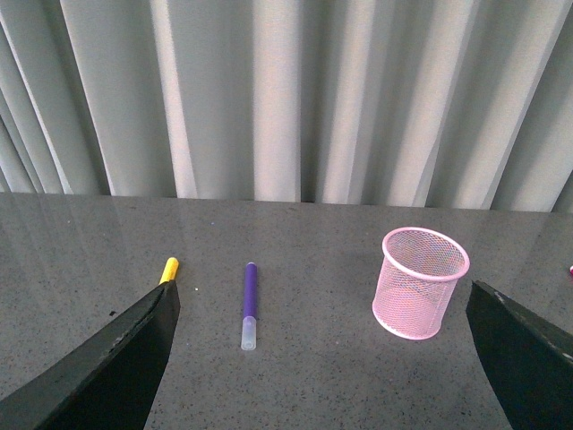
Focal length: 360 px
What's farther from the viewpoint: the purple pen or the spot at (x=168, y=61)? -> spot at (x=168, y=61)
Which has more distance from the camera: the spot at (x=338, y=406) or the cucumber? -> no cucumber in this image
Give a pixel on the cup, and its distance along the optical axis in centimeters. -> (x=421, y=282), 35 centimeters
